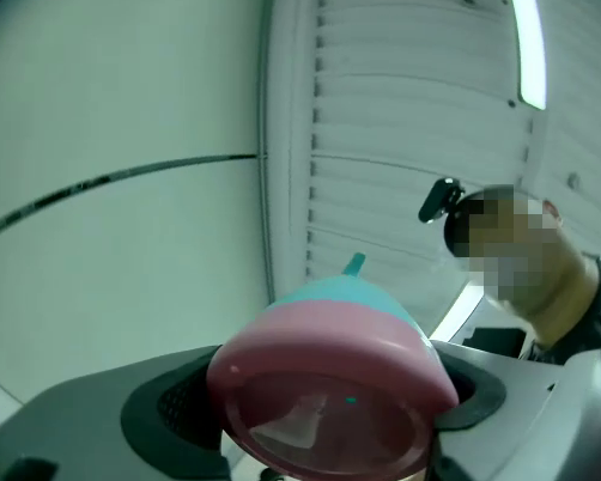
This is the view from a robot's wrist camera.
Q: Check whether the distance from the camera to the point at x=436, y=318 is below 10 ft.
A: yes
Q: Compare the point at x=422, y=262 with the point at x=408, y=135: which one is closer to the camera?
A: the point at x=408, y=135
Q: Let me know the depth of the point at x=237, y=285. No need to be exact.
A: 5 ft
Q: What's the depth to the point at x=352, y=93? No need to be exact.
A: 4 ft
